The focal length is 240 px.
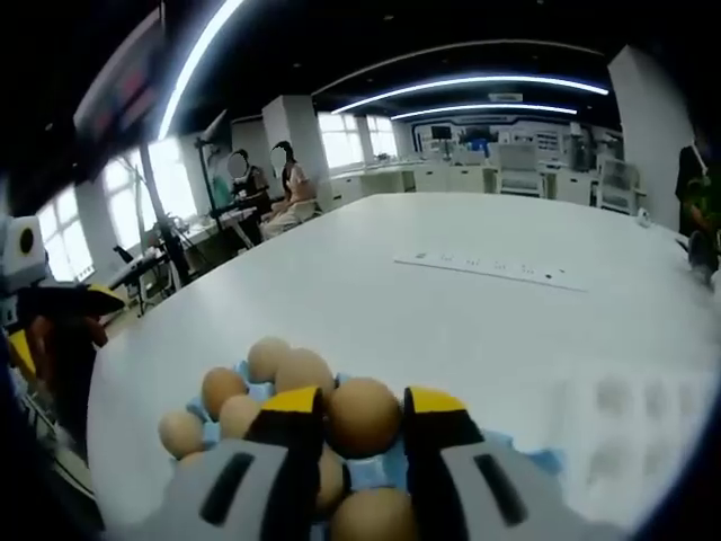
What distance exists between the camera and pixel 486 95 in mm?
3883

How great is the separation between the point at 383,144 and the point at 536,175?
16.389 feet

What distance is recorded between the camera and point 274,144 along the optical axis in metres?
3.632

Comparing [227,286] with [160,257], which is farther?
[160,257]

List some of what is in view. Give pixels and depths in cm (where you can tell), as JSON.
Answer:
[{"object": "white dimpled tray", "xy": [631, 423]}, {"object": "brown oval egg", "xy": [362, 416], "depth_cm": 10.1}, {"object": "light blue moulded egg tray", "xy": [548, 460]}, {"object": "white worktop", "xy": [451, 304], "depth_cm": 24.5}]

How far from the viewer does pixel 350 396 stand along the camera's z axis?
0.110 m

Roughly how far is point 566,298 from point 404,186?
331.3 cm

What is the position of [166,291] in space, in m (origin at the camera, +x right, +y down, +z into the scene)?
(-1.632, 0.099, 1.453)

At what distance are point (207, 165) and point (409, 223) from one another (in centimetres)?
177.0

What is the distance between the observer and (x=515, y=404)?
4.92 inches

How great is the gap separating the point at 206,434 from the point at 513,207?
0.742 meters

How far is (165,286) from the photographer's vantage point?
1.477m

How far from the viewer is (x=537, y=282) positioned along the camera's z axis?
9.48 inches

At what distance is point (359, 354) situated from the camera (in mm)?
207

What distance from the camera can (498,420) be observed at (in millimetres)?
119

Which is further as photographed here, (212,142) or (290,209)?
(290,209)

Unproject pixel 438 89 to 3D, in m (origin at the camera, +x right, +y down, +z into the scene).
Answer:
(1.753, -4.423, 3.985)

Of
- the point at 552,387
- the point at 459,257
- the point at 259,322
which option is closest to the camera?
the point at 552,387
